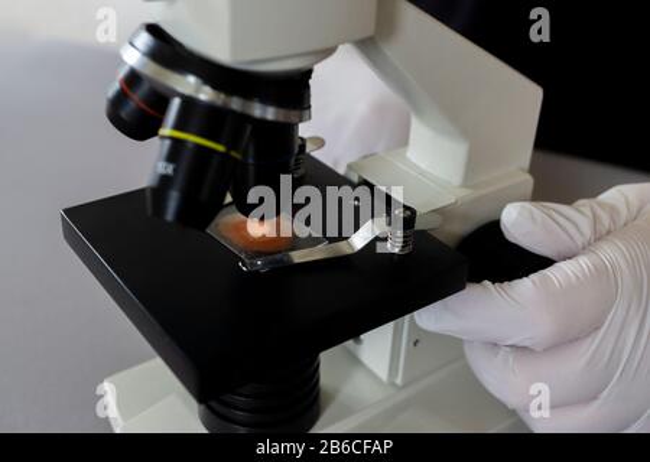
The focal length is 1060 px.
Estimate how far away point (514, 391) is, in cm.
33.3
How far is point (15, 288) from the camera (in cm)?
42.2
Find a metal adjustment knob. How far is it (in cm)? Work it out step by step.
Location: (402, 230)
Edges: (399, 254), (406, 207)
Size in the image = sqrt((406 - 399)^2 + (254 - 207)^2) = 48 px
Real size: about 1.4 cm
Distance = focal length * real size / size in the image = 1060 * 1.4 / 48 = 30.9 cm
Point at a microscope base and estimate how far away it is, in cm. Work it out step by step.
Location: (338, 402)
Edges: (107, 399), (523, 425)
Size in the image = sqrt((523 - 107)^2 + (425 - 399)^2) = 417 px
Real size: about 14.0 cm
Distance = focal length * real size / size in the image = 1060 * 14.0 / 417 = 35.6 cm
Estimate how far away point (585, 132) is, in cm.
40.5
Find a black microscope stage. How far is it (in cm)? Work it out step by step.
Location: (239, 302)
Edges: (85, 264), (458, 290)
Size in the image = sqrt((458 - 85)^2 + (290 - 264)^2) = 374 px
Real size: about 10.3 cm
Distance = focal length * real size / size in the image = 1060 * 10.3 / 374 = 29.2 cm
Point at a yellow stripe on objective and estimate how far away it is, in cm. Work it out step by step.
Location: (197, 142)
Edges: (161, 129), (240, 155)
Size in the image = sqrt((240 - 161)^2 + (155 - 129)^2) = 83 px
Real size: about 2.0 cm
Distance = focal length * real size / size in the image = 1060 * 2.0 / 83 = 25.5 cm
